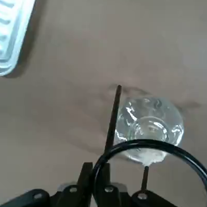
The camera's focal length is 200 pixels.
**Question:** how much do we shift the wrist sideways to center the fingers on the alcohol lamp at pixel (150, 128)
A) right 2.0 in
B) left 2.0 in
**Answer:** A

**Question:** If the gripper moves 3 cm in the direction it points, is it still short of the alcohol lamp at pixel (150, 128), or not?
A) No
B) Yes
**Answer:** B

